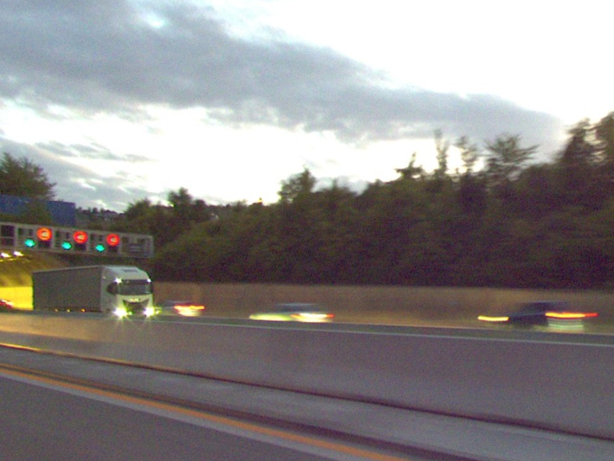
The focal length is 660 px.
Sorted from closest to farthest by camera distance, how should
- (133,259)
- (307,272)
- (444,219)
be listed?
(444,219) < (307,272) < (133,259)

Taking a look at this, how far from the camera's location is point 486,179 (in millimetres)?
55350

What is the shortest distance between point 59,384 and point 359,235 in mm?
45902

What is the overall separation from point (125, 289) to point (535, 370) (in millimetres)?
46653

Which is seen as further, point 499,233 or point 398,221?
point 398,221

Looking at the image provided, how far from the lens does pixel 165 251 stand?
7964cm

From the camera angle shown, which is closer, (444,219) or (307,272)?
(444,219)

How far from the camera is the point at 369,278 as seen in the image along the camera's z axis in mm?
52273

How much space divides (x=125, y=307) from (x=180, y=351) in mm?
38806

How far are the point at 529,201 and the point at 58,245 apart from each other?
171 ft

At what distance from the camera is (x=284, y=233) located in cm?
6652

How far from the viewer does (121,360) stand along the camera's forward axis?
42.8 ft

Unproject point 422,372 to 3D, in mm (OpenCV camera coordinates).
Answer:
(1312, 1556, 7353)

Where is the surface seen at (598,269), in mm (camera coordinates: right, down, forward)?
(17792, 2194, 38269)

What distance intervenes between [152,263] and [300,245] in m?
21.1

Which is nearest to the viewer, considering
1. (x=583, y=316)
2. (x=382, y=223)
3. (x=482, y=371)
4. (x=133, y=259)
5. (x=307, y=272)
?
(x=482, y=371)

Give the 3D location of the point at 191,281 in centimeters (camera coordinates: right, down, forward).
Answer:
(-1180, 531, 7282)

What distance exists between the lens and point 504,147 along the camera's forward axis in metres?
58.7

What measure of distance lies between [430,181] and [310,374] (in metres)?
49.2

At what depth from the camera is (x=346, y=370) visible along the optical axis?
27.5ft

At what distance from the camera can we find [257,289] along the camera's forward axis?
60.4 metres

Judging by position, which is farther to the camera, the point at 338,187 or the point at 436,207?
the point at 338,187

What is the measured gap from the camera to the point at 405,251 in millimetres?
51154
